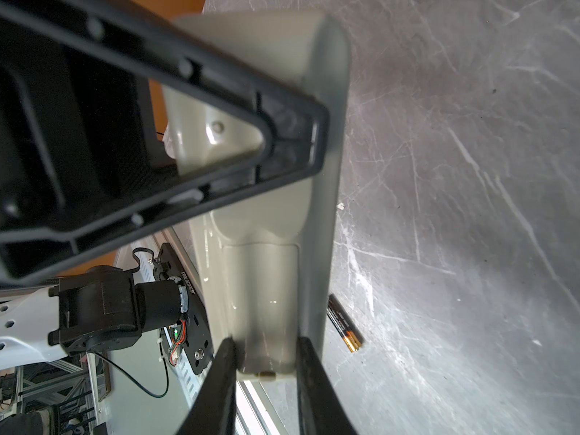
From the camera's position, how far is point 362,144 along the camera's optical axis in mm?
210

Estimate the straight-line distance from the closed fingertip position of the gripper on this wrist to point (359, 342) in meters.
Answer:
0.129

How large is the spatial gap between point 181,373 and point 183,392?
24mm

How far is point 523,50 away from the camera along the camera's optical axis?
153 mm

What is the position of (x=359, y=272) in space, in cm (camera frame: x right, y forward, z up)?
(5.6, 20.5, -4.1)

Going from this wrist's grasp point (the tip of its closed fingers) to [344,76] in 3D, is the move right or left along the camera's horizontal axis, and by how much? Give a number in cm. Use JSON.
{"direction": "right", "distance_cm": 2.1}

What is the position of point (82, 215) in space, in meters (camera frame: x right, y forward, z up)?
(-0.049, 0.054, 0.000)

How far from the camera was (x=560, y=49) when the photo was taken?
144 millimetres

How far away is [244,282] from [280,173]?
3.8 cm

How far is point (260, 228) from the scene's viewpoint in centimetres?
7.1

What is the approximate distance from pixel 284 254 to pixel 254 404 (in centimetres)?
27.0

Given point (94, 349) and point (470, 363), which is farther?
point (94, 349)

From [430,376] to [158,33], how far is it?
21.7cm

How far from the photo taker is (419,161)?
7.19 inches

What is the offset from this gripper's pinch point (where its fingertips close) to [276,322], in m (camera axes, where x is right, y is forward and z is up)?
(0.004, -0.009, 0.014)

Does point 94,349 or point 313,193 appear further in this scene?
point 94,349

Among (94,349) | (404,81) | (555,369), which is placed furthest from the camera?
(94,349)

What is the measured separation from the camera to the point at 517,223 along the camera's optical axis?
15.1 cm

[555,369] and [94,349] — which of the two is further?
[94,349]

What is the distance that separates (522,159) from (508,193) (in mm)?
19

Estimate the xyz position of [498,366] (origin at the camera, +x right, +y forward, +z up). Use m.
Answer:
(0.119, 0.153, -0.080)

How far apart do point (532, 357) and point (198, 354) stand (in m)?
0.326

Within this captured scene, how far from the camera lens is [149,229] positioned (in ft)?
0.189

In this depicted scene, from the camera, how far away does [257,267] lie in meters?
0.077

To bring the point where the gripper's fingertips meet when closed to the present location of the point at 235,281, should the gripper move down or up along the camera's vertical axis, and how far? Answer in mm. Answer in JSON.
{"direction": "up", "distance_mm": 28}

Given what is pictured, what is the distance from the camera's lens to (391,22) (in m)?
0.201

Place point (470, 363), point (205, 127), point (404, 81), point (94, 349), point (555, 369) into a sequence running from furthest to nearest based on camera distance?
point (94, 349), point (404, 81), point (470, 363), point (555, 369), point (205, 127)
